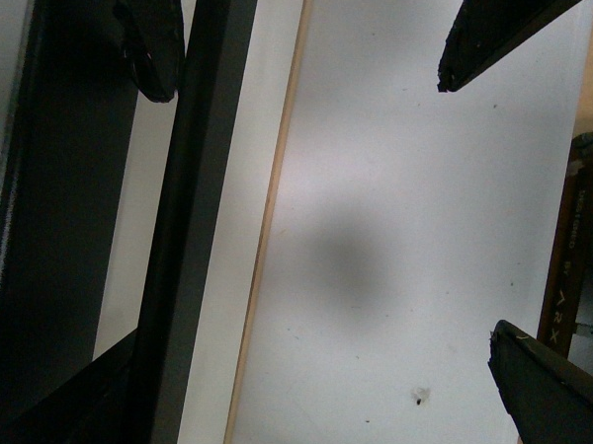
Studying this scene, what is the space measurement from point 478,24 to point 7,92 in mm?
100

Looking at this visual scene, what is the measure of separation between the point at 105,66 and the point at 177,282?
0.056 metres

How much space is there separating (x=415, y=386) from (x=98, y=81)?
20.5 centimetres

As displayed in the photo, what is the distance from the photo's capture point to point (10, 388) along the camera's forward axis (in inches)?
3.04

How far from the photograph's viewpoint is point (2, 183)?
7.1cm

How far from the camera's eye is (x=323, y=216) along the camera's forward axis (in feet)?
0.746

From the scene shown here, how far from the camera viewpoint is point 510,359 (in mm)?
92

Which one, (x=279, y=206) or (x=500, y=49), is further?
(x=279, y=206)

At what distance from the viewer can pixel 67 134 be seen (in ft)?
0.270

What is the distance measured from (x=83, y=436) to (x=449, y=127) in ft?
0.675

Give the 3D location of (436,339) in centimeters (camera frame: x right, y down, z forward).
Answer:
(7.5, 6.3, 20.9)

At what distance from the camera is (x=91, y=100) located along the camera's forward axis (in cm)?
8.8

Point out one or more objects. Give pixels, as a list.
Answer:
- black arm link (564,307)

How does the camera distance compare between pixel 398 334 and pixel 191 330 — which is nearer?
pixel 191 330

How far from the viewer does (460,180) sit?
0.684ft

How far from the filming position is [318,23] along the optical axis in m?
0.230

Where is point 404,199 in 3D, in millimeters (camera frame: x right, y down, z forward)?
(58, -12, 215)

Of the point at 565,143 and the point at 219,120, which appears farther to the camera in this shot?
the point at 565,143
